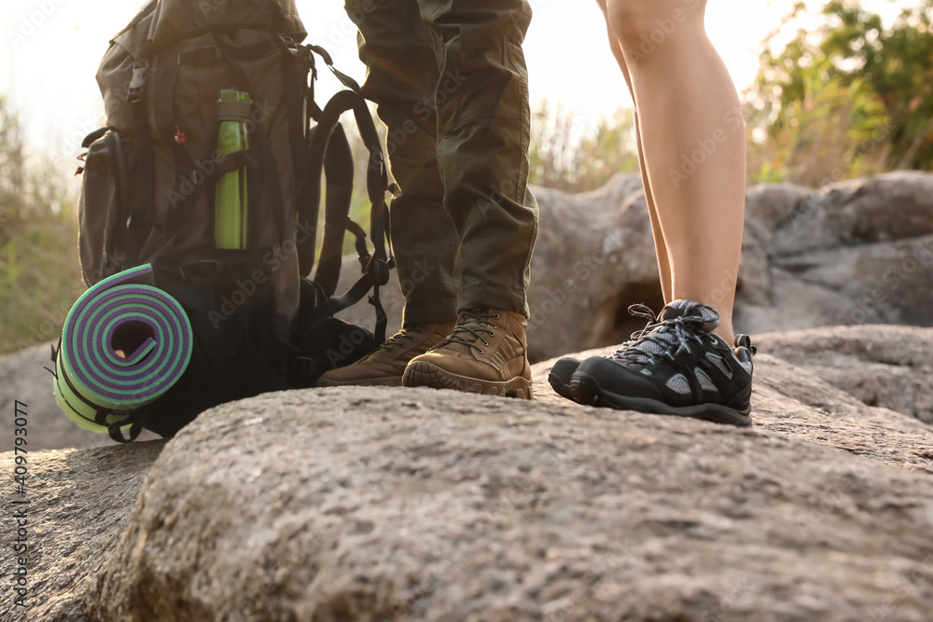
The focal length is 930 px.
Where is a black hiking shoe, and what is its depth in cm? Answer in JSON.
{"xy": [674, 369], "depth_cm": 114.1}
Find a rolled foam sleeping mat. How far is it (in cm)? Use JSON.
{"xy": [119, 348], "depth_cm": 139.2}
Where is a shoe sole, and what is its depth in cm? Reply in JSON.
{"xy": [654, 406], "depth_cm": 112.3}
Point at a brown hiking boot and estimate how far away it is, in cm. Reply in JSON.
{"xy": [388, 357], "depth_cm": 146.0}
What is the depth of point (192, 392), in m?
1.44
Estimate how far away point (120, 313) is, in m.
1.36
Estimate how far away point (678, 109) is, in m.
1.18
